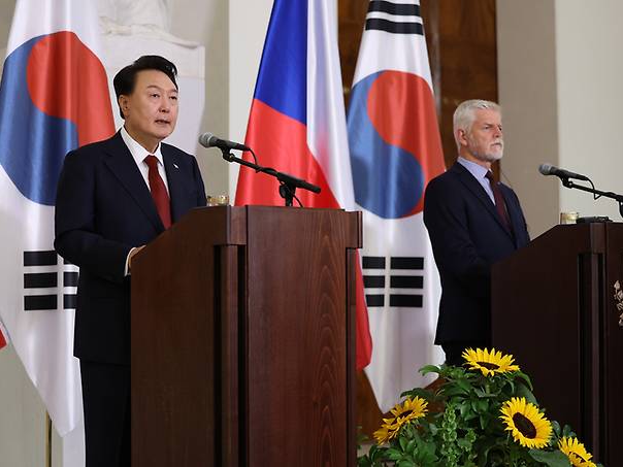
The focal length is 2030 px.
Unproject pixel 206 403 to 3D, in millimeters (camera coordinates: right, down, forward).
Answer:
(-235, 382, 4550)

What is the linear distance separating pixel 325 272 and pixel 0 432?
180 inches

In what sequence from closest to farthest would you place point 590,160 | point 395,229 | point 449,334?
point 449,334 < point 395,229 < point 590,160

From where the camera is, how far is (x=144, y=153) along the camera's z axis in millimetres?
5877

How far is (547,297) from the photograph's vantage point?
668 centimetres

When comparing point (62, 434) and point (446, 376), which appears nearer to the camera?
point (446, 376)

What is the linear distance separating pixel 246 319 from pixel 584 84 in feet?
22.6

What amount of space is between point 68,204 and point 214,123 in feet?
14.2

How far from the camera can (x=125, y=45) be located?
9.20m

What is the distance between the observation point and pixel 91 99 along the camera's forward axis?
807cm

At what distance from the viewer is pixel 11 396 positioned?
8957 millimetres

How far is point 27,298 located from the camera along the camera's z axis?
7.57 m

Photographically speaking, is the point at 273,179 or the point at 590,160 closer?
the point at 273,179

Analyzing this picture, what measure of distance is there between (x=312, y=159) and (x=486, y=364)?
3.72 metres

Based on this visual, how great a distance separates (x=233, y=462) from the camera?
448cm

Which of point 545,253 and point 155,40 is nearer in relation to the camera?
point 545,253

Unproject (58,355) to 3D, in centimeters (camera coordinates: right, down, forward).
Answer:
(-96, 46, 768)

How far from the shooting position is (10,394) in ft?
29.5

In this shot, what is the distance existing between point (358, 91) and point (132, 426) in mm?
4609

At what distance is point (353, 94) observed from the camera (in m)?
9.49

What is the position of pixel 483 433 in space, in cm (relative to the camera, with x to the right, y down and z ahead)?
(43, 51, 513)

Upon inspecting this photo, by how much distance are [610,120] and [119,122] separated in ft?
10.5

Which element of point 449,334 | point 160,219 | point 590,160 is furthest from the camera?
point 590,160
